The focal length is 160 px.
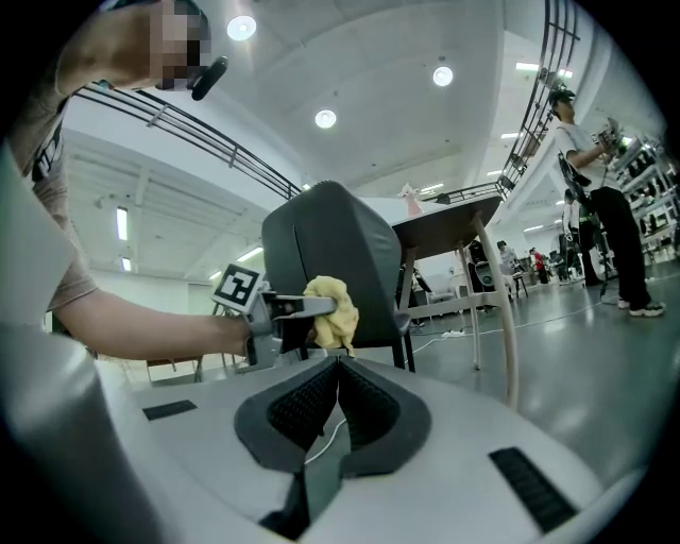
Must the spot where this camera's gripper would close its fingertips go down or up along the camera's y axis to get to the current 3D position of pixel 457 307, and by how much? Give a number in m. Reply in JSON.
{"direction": "down", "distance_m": 0.089}

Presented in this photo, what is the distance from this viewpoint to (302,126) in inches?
147.37

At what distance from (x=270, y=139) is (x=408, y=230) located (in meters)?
4.790

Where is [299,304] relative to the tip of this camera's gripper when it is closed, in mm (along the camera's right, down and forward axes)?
(-56, -7, 136)

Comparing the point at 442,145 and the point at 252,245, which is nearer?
the point at 252,245

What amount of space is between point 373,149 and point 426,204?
3554 mm

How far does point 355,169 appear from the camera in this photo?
6.161 metres

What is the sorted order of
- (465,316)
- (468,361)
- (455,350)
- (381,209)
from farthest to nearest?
(381,209) > (465,316) > (455,350) > (468,361)

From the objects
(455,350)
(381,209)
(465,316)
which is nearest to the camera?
(455,350)

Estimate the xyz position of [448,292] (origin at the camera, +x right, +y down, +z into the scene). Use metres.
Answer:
(2.292, 0.377, 2.988)

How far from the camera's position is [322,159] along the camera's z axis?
528.8 cm

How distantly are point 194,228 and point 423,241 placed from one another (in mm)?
4289

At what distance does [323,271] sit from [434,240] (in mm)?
547

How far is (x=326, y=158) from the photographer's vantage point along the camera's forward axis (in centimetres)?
528.8

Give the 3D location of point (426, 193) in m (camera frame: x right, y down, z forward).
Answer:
(4.741, -4.428, 7.610)

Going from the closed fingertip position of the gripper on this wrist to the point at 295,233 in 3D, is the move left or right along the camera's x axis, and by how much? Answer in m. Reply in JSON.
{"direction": "left", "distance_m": 0.110}

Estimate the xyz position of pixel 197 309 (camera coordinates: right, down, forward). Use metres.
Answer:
(-5.890, 1.442, 5.261)

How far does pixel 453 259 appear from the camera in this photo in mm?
3213

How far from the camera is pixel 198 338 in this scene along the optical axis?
187 mm

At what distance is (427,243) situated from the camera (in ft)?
2.226

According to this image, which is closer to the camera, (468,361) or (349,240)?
(349,240)

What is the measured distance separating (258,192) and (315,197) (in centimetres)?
280.3

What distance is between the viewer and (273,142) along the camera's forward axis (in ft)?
11.046

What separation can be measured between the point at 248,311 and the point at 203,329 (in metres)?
0.090

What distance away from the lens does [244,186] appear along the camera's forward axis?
7.305 ft

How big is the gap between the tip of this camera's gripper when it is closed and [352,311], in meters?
0.178

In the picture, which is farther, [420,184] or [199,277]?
[420,184]
